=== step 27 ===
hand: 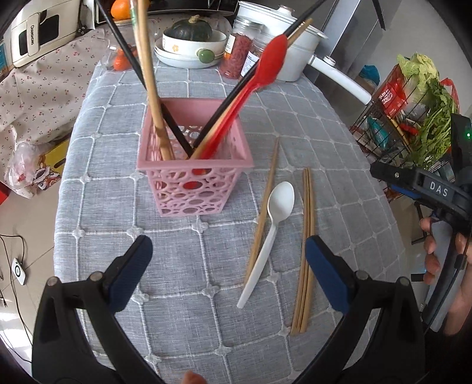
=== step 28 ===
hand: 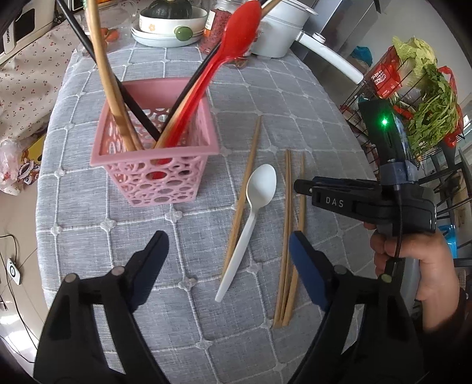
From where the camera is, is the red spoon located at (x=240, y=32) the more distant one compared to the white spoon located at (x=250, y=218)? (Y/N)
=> N
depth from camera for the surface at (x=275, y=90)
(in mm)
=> It's about 310 mm away.
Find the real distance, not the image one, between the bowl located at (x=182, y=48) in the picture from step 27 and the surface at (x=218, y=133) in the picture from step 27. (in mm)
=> About 285 mm, straight-line.
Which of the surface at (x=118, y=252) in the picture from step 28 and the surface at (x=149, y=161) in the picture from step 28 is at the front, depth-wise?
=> The closer one is the surface at (x=149, y=161) in the picture from step 28.
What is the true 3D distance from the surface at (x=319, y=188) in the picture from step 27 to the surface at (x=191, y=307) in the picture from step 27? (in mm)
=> Looks like 240 mm.
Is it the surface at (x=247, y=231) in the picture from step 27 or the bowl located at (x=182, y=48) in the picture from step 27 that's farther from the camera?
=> The bowl located at (x=182, y=48) in the picture from step 27 is the farther one.
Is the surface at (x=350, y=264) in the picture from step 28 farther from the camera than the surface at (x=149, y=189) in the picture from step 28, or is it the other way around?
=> It's the surface at (x=350, y=264) in the picture from step 28.
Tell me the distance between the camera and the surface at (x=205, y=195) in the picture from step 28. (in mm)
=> Somewhere near 195 mm.
